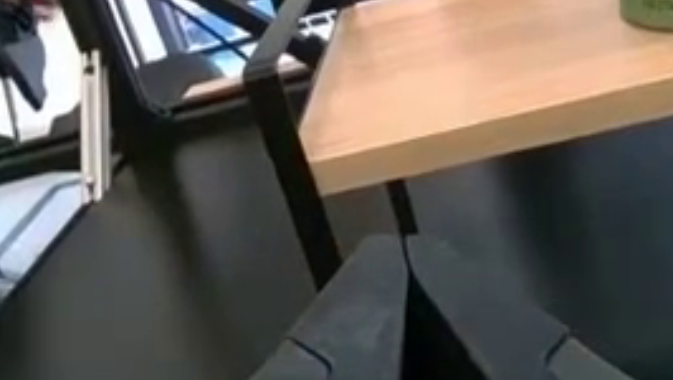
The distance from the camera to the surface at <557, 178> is 50.9 cm.
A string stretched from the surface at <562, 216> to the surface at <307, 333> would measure 41.0 cm.
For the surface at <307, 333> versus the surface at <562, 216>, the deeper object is the surface at <562, 216>.
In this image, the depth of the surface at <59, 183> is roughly 84.8 cm.
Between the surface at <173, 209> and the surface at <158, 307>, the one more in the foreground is the surface at <158, 307>.
